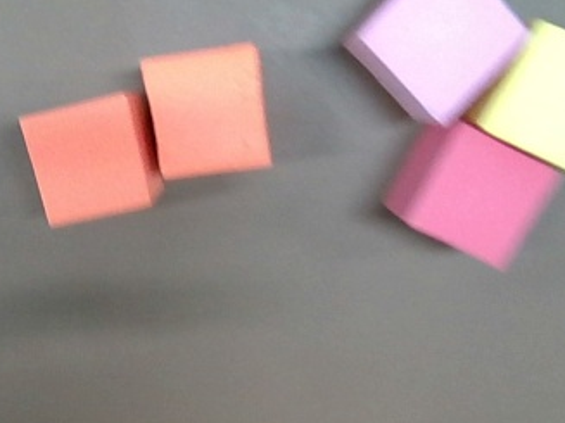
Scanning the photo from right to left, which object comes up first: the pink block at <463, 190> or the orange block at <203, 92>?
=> The pink block.
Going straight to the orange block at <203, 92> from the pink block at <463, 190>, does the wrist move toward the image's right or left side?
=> Left.
